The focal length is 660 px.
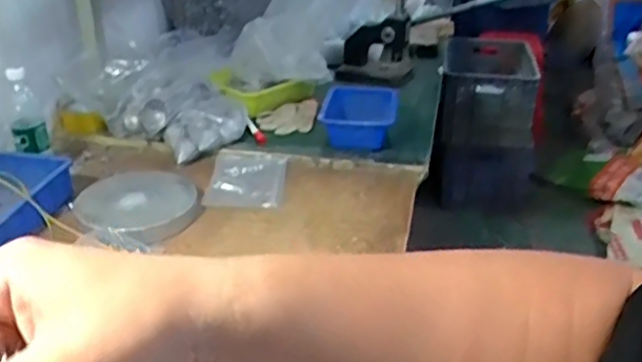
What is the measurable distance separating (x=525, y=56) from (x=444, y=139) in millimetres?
389

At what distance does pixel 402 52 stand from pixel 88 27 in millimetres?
746

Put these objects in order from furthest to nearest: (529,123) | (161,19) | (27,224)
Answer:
1. (529,123)
2. (161,19)
3. (27,224)

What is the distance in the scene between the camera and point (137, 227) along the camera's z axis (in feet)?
3.61

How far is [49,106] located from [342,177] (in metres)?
0.64

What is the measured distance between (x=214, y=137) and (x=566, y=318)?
43.83 inches

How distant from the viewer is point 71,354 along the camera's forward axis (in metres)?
0.23

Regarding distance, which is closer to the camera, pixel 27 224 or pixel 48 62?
pixel 27 224

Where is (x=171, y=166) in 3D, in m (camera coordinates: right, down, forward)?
(-0.310, -0.029, 1.363)

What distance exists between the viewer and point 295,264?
0.27m

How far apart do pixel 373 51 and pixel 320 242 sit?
0.70 metres

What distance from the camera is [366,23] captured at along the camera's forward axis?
1639mm

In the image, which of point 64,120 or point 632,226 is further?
point 632,226

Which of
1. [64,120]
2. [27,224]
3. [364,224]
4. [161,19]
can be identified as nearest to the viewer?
[27,224]

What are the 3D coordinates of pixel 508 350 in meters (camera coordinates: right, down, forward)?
(0.081, 0.073, 0.283)

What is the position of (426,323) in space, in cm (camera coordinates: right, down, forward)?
(4.6, 6.2, 28.4)

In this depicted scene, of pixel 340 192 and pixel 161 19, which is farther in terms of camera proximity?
pixel 161 19

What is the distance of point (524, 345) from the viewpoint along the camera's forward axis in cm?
28.1

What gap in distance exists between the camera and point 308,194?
1.23 m

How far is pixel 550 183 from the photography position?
7.615 ft

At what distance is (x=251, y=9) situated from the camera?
181.5 centimetres

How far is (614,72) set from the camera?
6.452 feet

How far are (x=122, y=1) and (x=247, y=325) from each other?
1463mm
